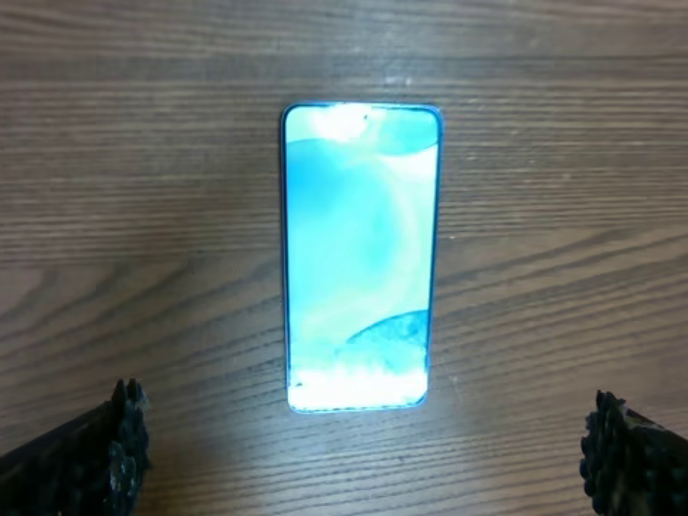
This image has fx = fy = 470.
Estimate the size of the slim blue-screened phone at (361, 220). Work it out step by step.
Physical size ~ 15.7 cm
Opposite edges: (361, 103), (361, 409)
Apparent size = 409 - 103 = 306 px
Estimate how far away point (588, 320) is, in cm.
27.2
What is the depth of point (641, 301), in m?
0.275
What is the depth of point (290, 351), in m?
0.240
